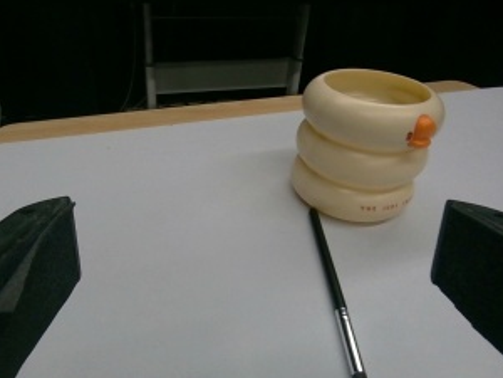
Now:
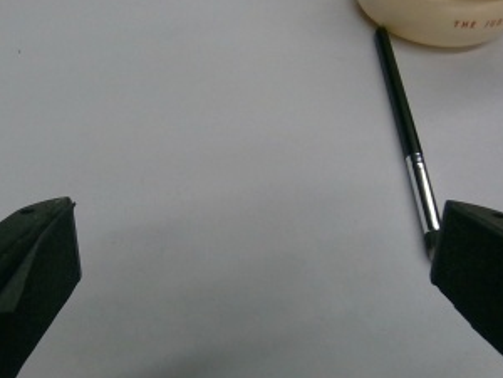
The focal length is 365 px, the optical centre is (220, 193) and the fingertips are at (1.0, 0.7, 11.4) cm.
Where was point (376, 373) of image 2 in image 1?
out of view
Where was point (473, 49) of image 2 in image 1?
[382, 223]
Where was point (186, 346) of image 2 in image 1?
out of view
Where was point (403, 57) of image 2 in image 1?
[329, 230]
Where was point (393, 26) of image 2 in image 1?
[320, 207]
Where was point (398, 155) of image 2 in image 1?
[328, 308]
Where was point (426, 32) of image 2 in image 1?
[344, 212]
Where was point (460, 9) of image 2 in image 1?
[364, 198]
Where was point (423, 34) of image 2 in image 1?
[342, 213]
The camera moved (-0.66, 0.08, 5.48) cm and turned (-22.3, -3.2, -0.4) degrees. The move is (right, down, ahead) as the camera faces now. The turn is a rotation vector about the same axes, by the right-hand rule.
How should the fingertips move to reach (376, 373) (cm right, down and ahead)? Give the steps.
Same point in image 1: out of view, so can't triangulate
Estimated depth ≈ 12.7 cm
Right of the camera = (x - centre x) × depth / focal length = (376 - 220) × 12.7 / 365 = 5.4 cm
Down from the camera = (y - centre y) × depth / focal length = (373 - 193) × 12.7 / 365 = 6.3 cm
Offset = (right, down, depth) - fingertips = (5.4, 6.3, 12.7) - (1.0, 0.7, 11.4) = (4.4, 5.6, 1.3) cm
Is that point where the fingertips would close? no
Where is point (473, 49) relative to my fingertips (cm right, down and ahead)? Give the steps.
Same point in image 1: (382, 223)
Lens distortion: small
Without the rotation = (382, 223) rotated by (22.3, 3.2, 0.4) degrees = (416, 77)
Parallax in x = 416 - 473 = -57 px
Pixels from centre = 416 - 220 = 196 px
Depth = (focal length × move right - pixels from centre × move ahead) / parallax = (365 × (-0.66) - 196 × 5.48) / (-57) = (-240.9 - 1074.08) / (-57) = -1314.98 / (-57) = 23.1 cm
Right of the camera ≈ 16.3 cm
Down from the camera ≈ -9.2 cm
Offset = (right, down, depth) - fingertips = (16.3, -9.2, 23.1) - (1.0, 0.7, 11.4) = (15.3, -9.9, 11.7) cm
Is that point where the fingertips would close? no
